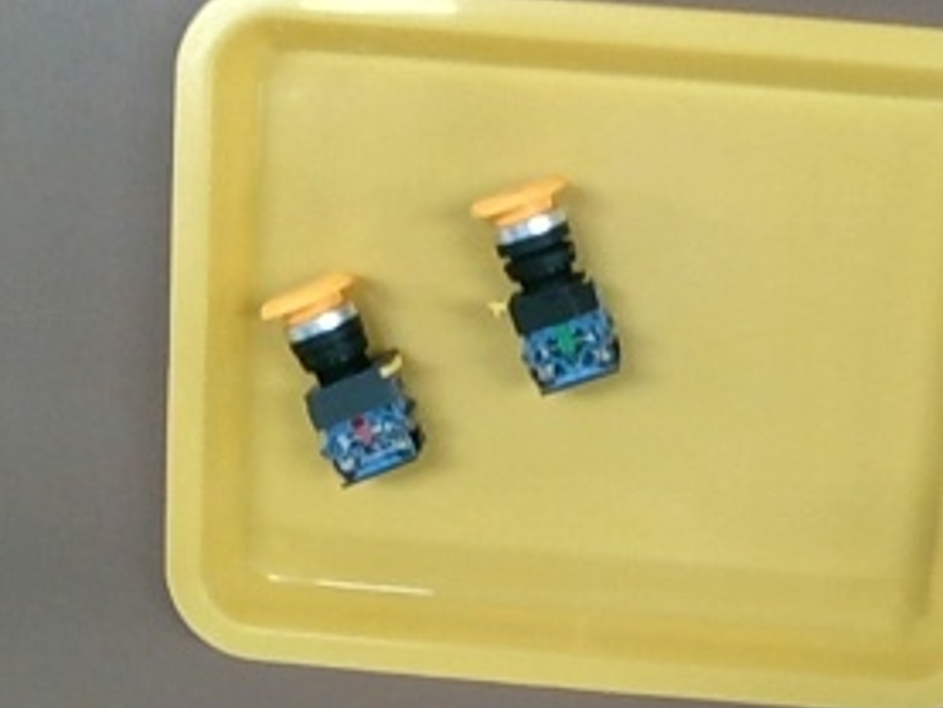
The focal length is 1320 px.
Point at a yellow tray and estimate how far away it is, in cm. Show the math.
Position in the image: (856, 420)
Endpoints: (576, 690), (633, 8)
Span in the image = √((633 - 576)² + (690 - 8)²) = 684 px
True span ≈ 26.7 cm
Distance = focal length × true span / span in the image = 1320 × 26.7 / 684 = 51.5 cm
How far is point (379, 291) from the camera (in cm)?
53.1
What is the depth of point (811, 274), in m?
0.522
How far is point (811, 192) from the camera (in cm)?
51.6
